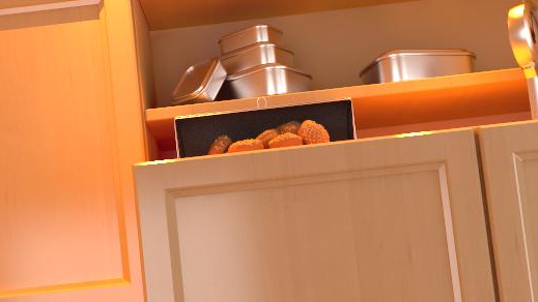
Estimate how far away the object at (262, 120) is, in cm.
180.7
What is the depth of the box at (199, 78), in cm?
201.0
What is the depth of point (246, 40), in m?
2.065
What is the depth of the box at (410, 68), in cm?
205.7
